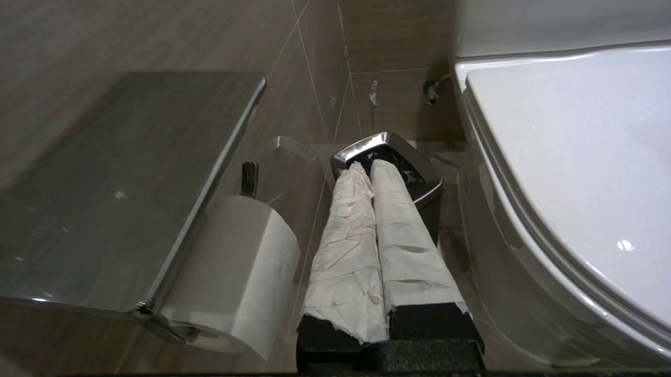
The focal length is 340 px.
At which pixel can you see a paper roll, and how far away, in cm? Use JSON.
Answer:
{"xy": [230, 267], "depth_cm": 23.7}

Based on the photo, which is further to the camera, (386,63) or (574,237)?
(386,63)

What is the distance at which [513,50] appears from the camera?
64.0 cm

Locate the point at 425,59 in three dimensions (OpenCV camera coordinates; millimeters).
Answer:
(249, -380, 963)

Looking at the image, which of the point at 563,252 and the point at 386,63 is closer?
the point at 563,252

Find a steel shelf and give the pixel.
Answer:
(121,189)

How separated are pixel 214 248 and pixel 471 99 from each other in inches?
21.07

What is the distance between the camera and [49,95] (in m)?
0.184

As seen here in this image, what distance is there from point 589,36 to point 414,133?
1.998ft

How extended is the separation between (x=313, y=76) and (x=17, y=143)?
52.7cm

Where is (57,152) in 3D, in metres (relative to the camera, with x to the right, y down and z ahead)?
(-0.155, -0.023, 0.185)

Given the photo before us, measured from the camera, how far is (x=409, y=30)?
0.909 m

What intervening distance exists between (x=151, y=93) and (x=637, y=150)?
56.8cm

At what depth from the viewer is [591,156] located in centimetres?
45.3

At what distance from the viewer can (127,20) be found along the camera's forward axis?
0.757 feet

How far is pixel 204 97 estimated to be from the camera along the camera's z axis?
210mm

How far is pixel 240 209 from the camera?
26.4cm

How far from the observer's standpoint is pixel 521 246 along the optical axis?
44.0 centimetres

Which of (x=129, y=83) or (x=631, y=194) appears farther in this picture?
(x=631, y=194)
